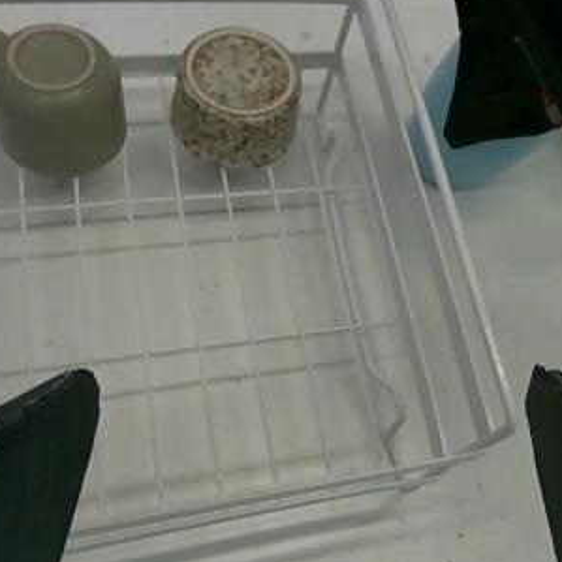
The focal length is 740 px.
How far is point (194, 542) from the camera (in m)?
0.36
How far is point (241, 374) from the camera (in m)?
0.40
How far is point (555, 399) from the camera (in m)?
0.12
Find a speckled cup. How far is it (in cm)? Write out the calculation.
Pixel: (235, 98)
Edge pixels: (227, 168), (244, 28)
Apparent size = sqrt((244 - 227)**2 + (168 - 28)**2) = 141 px
Real size ~ 7.6 cm
Depth = focal length * real size / apparent size = 740 * 7.6 / 141 = 39.9 cm
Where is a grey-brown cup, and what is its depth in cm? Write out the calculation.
Pixel: (53, 81)
Edge pixels: (43, 25), (43, 173)
Apparent size = 173 - 25 = 148 px
Real size ~ 7.1 cm
Depth = focal length * real size / apparent size = 740 * 7.1 / 148 = 35.5 cm
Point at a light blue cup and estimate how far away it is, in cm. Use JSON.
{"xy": [474, 166], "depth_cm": 44.2}
